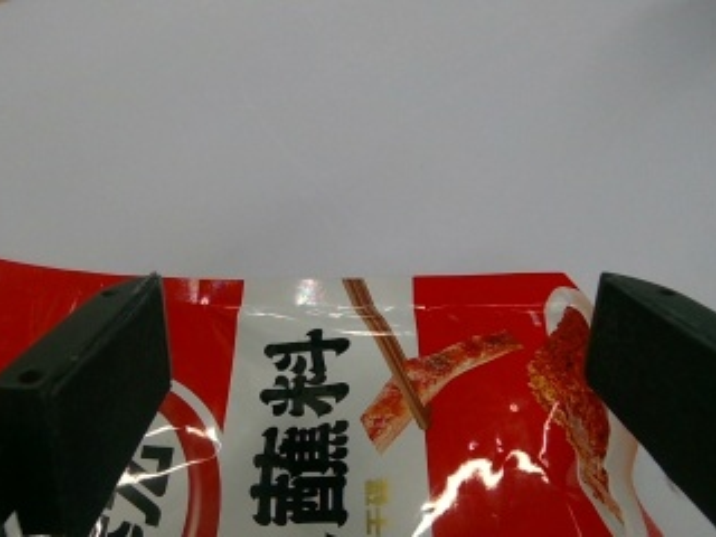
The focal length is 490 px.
[INFO] line length the red sauce packet seen at (388, 412) to the spot at (681, 397) (centimetres): 7.3
[INFO] the spot at (629, 27) → the spot at (623, 200) length (centimetres): 14.8
[INFO] camera-nearest of the red sauce packet seen at (388, 412) and the spot at (629, 27): red sauce packet seen at (388, 412)
[INFO] far object the spot at (623, 200) vs the spot at (632, 92): spot at (632, 92)
[INFO] real distance the spot at (632, 92) to the spot at (336, 305) (centimetres): 20.2
[INFO] distant one of the spot at (681, 397), the spot at (388, 108): spot at (388, 108)
[INFO] depth reading for the spot at (336, 305) (centimetres): 16.0
